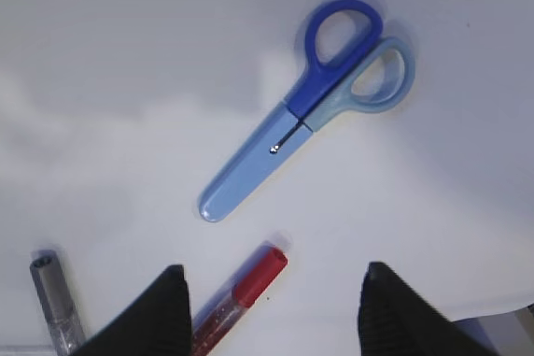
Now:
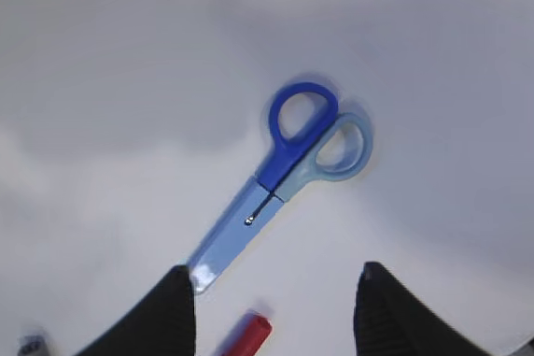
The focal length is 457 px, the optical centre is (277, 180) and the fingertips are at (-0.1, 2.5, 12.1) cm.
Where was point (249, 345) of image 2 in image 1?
[263, 277]
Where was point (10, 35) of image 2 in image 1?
out of view
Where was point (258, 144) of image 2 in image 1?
[292, 67]
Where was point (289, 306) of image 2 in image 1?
[308, 241]
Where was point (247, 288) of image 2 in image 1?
[266, 218]
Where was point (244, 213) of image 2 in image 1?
[269, 141]
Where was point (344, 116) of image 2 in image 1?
[387, 41]
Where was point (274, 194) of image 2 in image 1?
[304, 123]
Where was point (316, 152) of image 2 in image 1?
[352, 81]
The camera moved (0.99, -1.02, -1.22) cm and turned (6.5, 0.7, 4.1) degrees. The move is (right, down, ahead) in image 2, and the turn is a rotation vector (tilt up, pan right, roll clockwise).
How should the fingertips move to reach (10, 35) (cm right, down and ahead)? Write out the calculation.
In image 1: out of view, so can't triangulate
Depth ≈ 19.7 cm
Right of the camera = (x − centre x) × depth / focal length = (10 − 277) × 19.7 / 457 = -11.5 cm
Down from the camera = (y − centre y) × depth / focal length = (35 − 180) × 19.7 / 457 = -6.3 cm
From the fingertips = (right, down, depth) − fingertips = (-11.5, -6.3, 19.7) − (-0.1, 2.5, 12.1) = (-11.4, -8.8, 7.6) cm
Between the fingers? no
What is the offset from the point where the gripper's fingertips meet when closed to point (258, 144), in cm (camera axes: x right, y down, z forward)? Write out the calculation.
In image 1: (292, 67)
Lens distortion: small
Without the rotation = (292, 67) rotated by (-6.5, -0.7, -4.1) degrees = (280, 120)
Shift in y = 120 − 144 = -24 px
Pixels from centre = 120 − 180 = -60 px
Depth = (focal length × move down − pixels from centre × move ahead) / shift = (457 × (-1.02) − (-60) × (-1.22)) / (-24) = (-466.14 − 73.2) / (-24) = -539.34 / (-24) = 22.5 cm
Right of the camera = (x − centre x) × depth / focal length = (258 − 277) × 22.5 / 457 = -0.9 cm
Down from the camera = (y − centre y) × depth / focal length = (144 − 180) × 22.5 / 457 = -1.8 cm
From the fingertips = (right, down, depth) − fingertips = (-0.9, -1.8, 22.5) − (-0.1, 2.5, 12.1) = (-0.8, -4.3, 10.4) cm
Between the fingers? no
